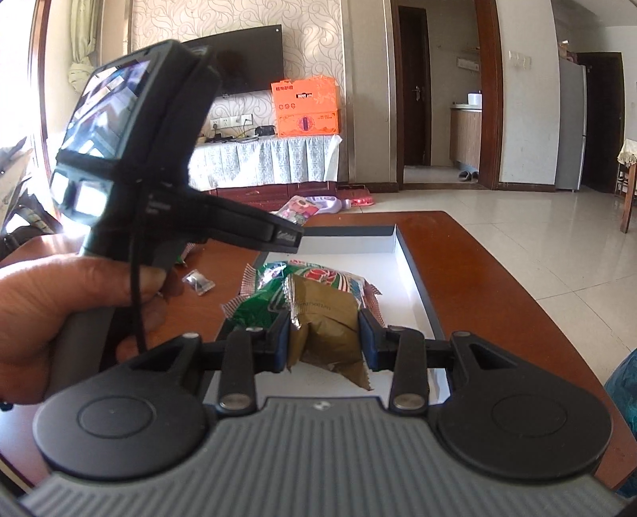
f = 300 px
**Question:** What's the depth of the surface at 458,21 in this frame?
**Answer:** ~277.3 cm

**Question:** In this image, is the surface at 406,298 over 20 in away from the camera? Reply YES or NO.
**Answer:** NO

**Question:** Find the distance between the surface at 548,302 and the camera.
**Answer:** ~96.6 cm

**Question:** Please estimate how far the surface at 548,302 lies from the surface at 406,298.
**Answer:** ~109.3 cm

